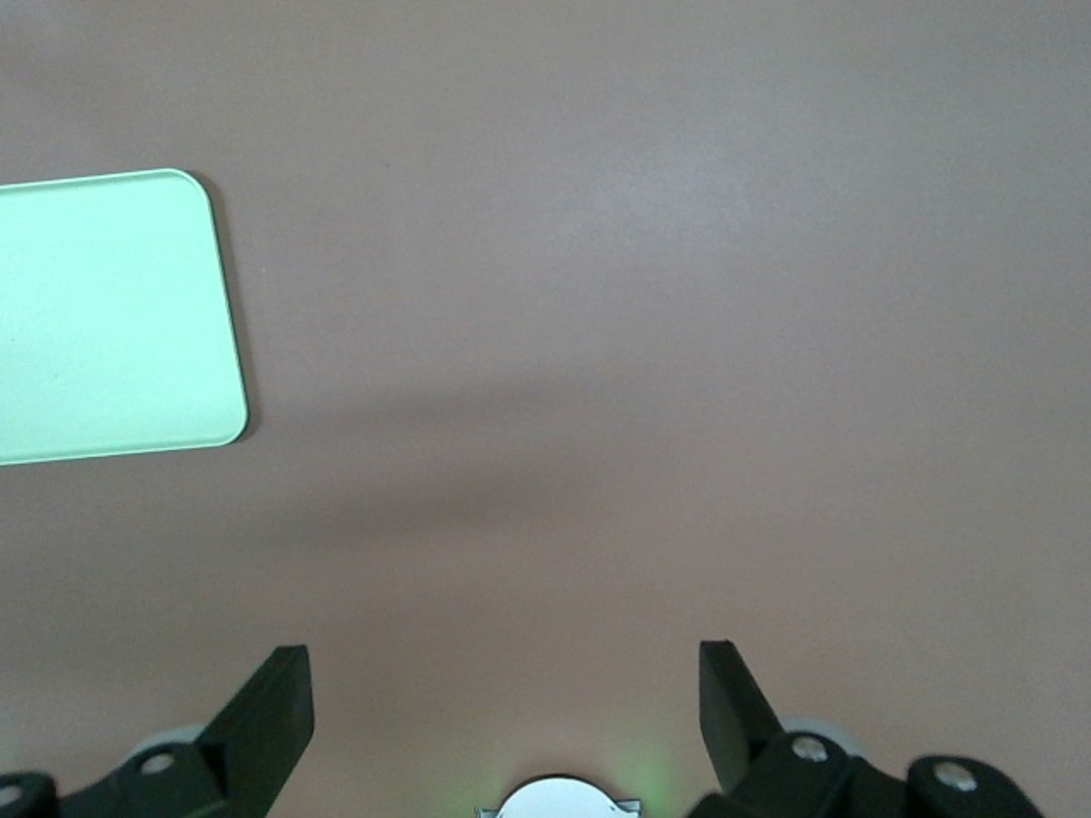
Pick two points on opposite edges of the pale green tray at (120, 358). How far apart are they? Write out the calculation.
Physical size: about 26.7 cm
Opposite edges: (100, 178), (125, 451)
Apparent size = sqrt((125 - 100)^2 + (451 - 178)^2) = 274 px
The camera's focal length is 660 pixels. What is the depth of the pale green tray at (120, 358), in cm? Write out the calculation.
Distance from the camera = focal length * physical size / apparent size = 660 * 26.7 / 274 = 64.3 cm
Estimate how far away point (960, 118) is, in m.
0.581
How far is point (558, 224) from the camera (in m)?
0.613
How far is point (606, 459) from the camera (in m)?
0.656
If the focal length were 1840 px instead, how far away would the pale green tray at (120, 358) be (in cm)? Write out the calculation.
Distance from the camera = focal length * physical size / apparent size = 1840 * 26.7 / 274 = 179.3 cm
